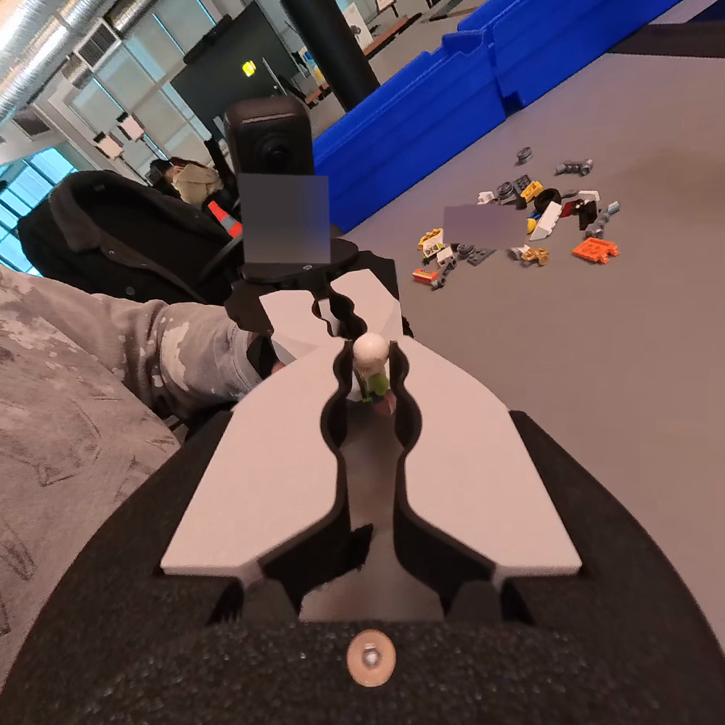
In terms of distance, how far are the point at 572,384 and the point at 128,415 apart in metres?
0.311

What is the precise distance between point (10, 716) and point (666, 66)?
22.91 inches

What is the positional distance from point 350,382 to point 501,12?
30.12 inches

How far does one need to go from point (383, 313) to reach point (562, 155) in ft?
1.076

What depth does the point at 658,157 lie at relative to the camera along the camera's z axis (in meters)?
0.311

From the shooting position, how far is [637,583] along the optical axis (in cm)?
6.0

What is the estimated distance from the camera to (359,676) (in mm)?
49

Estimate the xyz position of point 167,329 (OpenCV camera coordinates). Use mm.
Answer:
(-199, -34, 425)

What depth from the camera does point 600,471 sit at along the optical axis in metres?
0.186

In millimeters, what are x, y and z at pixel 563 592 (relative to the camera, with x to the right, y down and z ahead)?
(30, 34, 59)

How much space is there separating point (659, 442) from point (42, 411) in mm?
345

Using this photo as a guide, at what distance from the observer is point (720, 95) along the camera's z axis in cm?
31.7

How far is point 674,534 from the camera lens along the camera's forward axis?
6.09 inches

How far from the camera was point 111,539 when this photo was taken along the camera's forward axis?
6.8 centimetres

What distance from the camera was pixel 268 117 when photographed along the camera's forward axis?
0.214 metres

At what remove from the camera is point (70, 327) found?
35.6cm

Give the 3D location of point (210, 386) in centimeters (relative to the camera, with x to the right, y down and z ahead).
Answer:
(-13.7, 2.2, 37.2)
